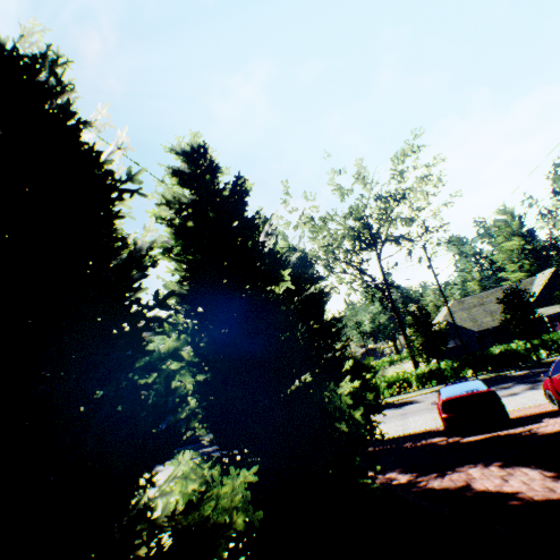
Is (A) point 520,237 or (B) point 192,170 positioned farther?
(A) point 520,237

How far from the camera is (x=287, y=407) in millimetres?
8849

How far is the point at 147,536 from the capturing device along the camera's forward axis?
445cm

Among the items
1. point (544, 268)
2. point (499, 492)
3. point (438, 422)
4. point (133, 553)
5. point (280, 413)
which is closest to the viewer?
point (133, 553)

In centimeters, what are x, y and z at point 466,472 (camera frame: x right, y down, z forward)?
(377, 391, 748)

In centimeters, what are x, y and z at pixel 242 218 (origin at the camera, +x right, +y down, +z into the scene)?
(-100, -159, 934)

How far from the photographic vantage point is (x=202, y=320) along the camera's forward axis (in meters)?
8.52

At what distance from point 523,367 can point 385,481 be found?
1058 inches

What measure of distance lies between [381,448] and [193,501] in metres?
11.8

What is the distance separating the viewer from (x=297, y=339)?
974 cm

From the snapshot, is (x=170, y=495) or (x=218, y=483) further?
(x=170, y=495)

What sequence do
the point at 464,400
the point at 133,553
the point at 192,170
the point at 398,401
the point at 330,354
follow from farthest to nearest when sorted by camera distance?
the point at 398,401
the point at 330,354
the point at 464,400
the point at 192,170
the point at 133,553

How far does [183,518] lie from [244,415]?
13.2 ft

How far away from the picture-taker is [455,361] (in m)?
33.2

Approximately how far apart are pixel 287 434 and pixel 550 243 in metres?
78.4

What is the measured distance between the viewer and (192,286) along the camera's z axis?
8907 mm

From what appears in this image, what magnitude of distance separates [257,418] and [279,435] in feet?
5.20

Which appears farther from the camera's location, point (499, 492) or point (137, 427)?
point (499, 492)

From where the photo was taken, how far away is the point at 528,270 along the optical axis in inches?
2804

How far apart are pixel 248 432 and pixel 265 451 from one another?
683 millimetres

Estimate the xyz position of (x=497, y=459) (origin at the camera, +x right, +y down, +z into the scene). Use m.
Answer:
(4.51, 3.75, 7.71)

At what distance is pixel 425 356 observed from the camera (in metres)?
31.3

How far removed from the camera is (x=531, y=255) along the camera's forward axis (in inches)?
2833
